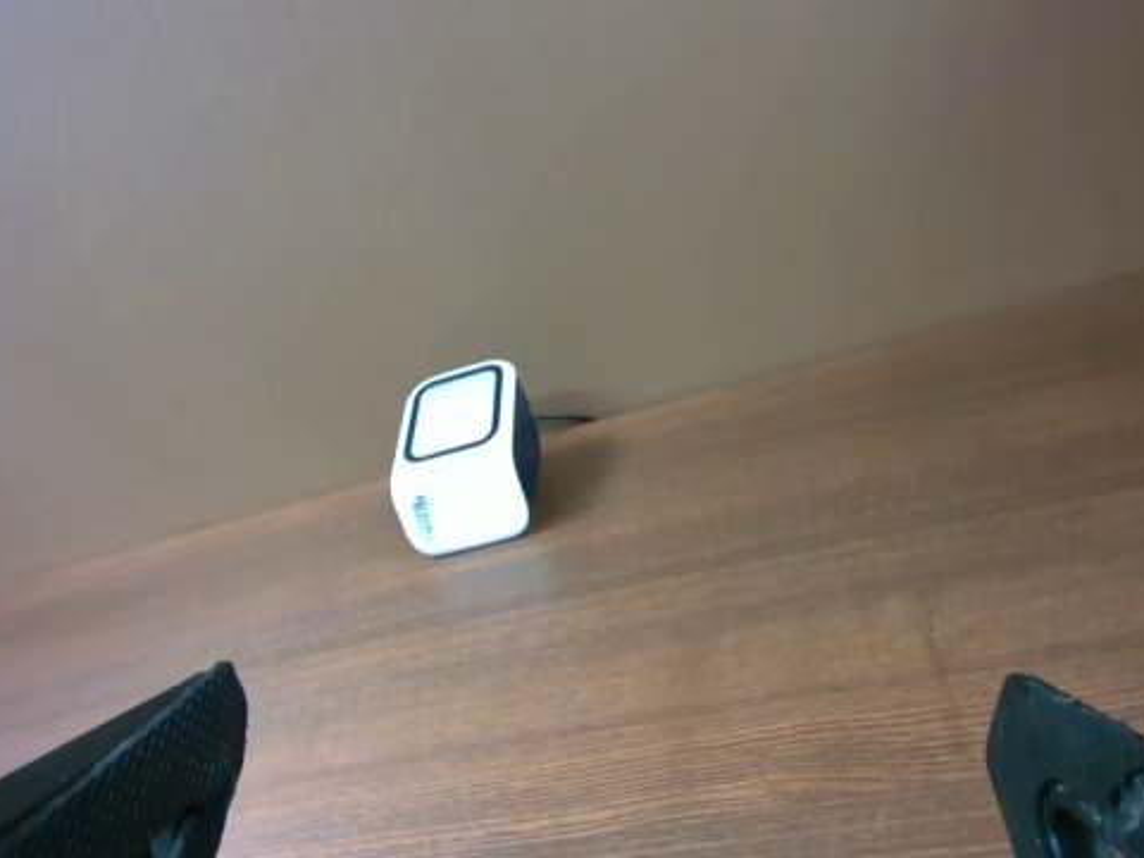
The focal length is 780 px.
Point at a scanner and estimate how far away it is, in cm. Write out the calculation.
Pixel: (461, 458)
Endpoints: (391, 477), (537, 440)
Size in pixels = sqrt((537 - 391)^2 + (477 - 440)^2) = 151 px
Actual size: about 10.2 cm
Depth = focal length * actual size / size in pixels = 780 * 10.2 / 151 = 52.7 cm
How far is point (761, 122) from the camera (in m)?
0.538
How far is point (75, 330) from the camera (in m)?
0.637
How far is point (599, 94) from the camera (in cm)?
53.5
